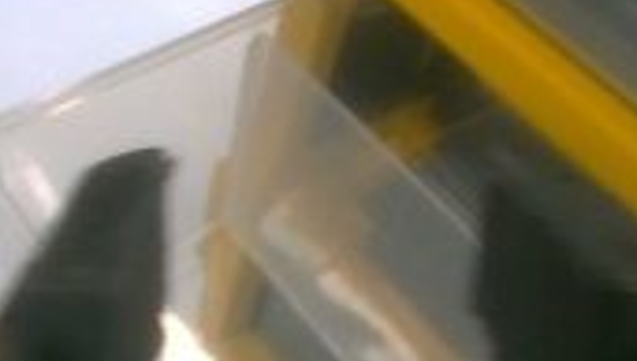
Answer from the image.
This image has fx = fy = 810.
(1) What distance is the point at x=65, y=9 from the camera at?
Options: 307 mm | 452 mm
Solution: 452 mm
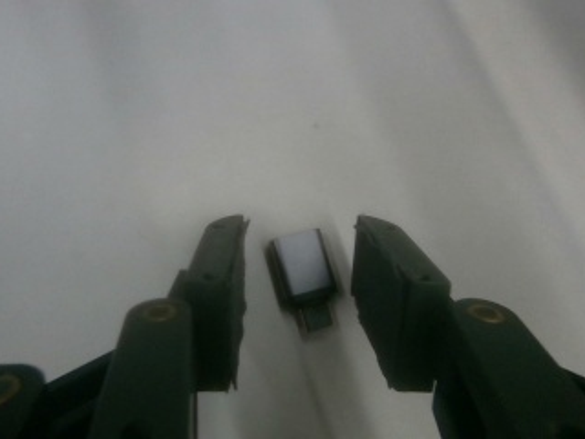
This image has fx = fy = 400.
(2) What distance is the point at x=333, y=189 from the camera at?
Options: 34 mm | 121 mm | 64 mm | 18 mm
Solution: 121 mm
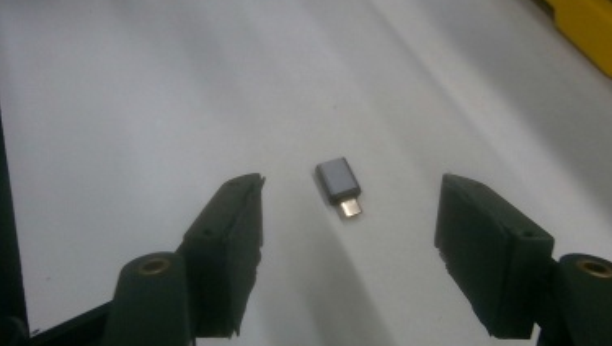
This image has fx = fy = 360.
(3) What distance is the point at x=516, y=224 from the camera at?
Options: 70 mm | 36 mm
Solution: 70 mm
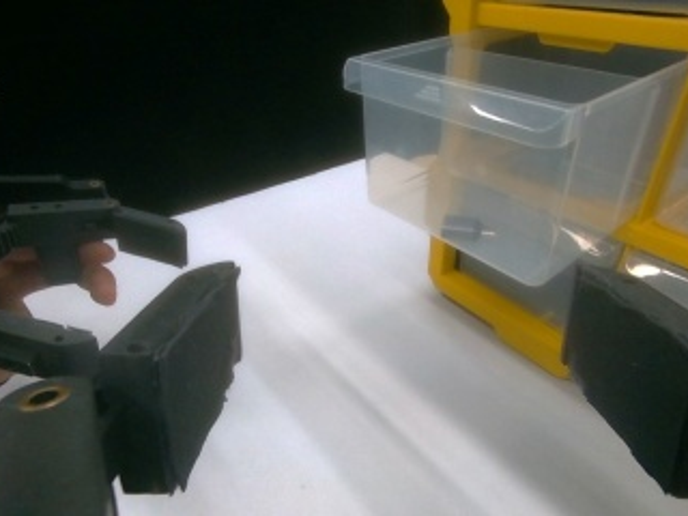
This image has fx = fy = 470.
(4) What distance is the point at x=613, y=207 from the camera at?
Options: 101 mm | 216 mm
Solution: 216 mm
